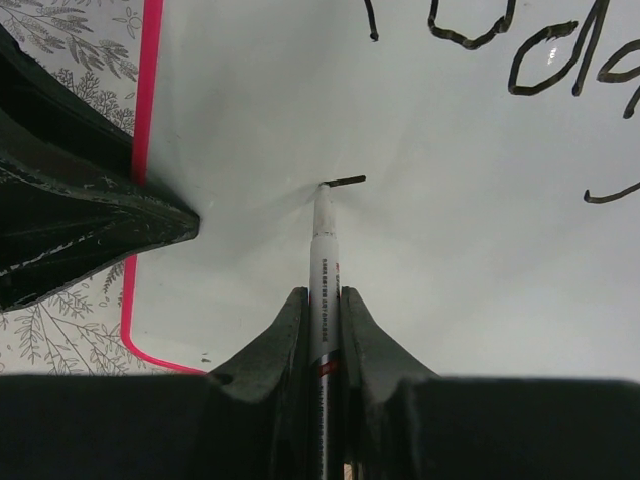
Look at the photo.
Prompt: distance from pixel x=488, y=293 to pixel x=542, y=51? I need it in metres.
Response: That's roughly 0.114 metres.

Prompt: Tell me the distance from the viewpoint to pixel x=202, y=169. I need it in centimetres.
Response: 17.9 centimetres from the camera.

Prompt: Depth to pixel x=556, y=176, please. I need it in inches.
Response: The camera is 6.5 inches from pixel x=556, y=176.

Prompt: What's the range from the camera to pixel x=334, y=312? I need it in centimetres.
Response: Approximately 12.8 centimetres.

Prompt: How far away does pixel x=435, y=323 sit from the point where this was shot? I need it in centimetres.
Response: Around 22.9 centimetres.

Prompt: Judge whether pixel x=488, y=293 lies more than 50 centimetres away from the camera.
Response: no

